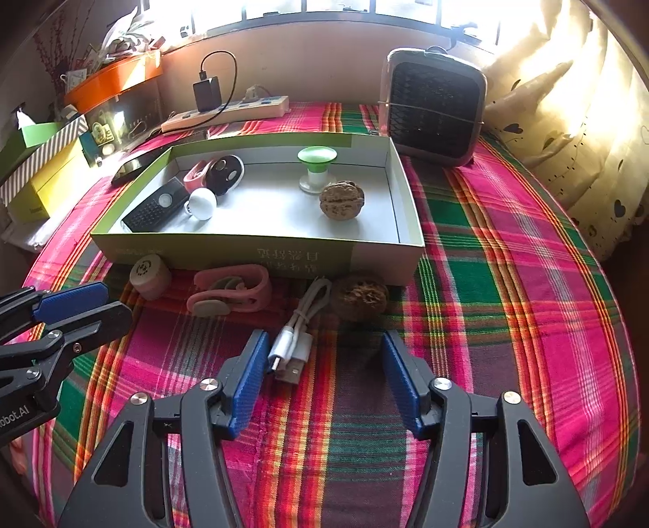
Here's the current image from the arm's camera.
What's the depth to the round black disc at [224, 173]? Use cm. 19.7 centimetres
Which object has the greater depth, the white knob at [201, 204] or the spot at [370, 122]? The spot at [370, 122]
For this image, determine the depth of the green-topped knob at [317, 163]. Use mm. 179 millimetres
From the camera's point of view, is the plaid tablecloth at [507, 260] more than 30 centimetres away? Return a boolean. False
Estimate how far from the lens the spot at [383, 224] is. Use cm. 17.6 centimetres
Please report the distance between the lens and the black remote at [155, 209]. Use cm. 16.7 centimetres
